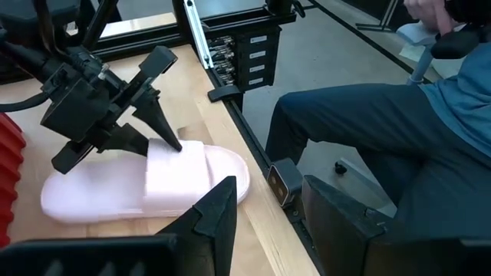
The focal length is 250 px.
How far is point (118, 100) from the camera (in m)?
0.272
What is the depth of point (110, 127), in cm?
27.2
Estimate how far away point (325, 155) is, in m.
1.301
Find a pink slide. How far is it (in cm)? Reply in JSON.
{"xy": [133, 186], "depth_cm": 30.5}
